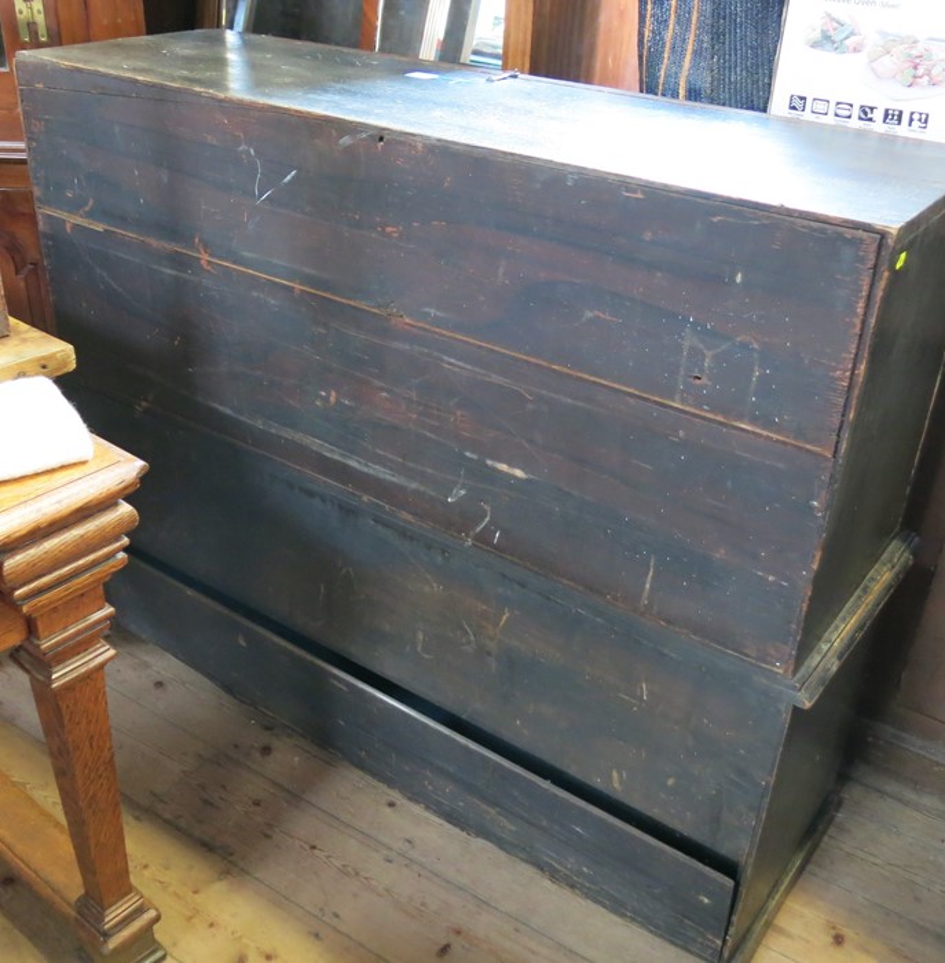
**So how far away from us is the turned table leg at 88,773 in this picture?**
2.3 metres

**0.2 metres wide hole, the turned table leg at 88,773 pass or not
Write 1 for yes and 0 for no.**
1

